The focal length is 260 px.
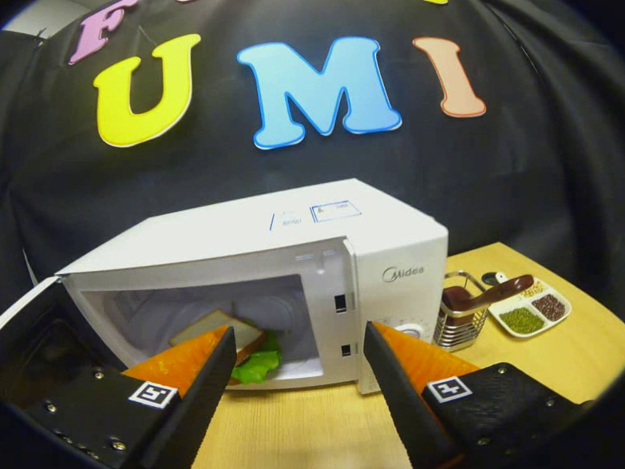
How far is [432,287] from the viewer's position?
189 mm

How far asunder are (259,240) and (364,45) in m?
0.622

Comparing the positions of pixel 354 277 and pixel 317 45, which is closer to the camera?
pixel 354 277

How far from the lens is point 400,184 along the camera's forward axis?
0.560m

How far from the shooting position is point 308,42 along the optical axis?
45.3 cm

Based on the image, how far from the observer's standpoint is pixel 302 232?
0.217 m

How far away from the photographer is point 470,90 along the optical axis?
50.9 cm

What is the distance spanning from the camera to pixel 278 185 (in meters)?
0.536

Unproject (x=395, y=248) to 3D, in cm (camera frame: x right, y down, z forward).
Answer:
(5.9, 1.1, 17.4)

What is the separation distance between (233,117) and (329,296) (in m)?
0.479

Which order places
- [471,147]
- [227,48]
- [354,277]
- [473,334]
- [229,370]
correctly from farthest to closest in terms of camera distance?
[471,147], [227,48], [473,334], [354,277], [229,370]

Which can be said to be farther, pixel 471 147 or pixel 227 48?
pixel 471 147

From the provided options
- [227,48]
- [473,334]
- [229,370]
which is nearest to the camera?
[229,370]

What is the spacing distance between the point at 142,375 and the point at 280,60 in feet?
2.121

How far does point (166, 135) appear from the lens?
476 mm

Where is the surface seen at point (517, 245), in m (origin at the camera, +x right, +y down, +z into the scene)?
(0.634, 0.049, 0.607)

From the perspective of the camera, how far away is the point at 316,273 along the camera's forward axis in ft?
0.652

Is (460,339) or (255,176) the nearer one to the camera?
(460,339)

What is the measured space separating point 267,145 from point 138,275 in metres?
0.416

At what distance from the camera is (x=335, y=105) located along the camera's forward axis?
50.2cm

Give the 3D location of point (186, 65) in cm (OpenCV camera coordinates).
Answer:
(-29.4, -45.1, 42.9)

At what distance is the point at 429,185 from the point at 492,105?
0.377 metres

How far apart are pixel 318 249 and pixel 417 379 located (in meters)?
0.129
